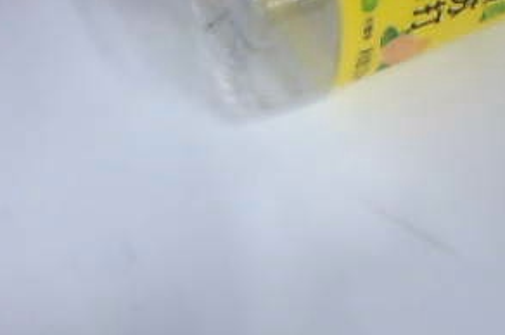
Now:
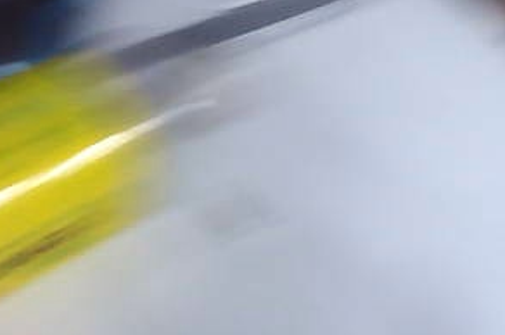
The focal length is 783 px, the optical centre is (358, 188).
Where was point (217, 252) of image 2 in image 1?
out of view
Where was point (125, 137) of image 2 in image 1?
out of view
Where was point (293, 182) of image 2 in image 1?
out of view
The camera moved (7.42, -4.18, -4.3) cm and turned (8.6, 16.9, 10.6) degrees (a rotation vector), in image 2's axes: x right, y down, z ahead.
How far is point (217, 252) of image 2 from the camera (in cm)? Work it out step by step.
In image 1: out of view, so can't triangulate
Estimated depth ~ 30.3 cm
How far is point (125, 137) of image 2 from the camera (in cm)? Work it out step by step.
In image 1: out of view, so can't triangulate
Estimated depth ~ 25.8 cm
